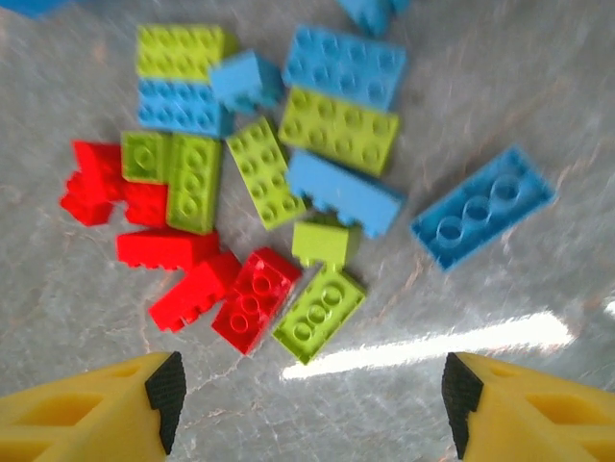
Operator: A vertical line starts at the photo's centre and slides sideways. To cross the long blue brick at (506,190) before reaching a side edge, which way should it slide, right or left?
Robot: right
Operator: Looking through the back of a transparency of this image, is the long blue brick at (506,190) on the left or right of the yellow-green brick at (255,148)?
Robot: left
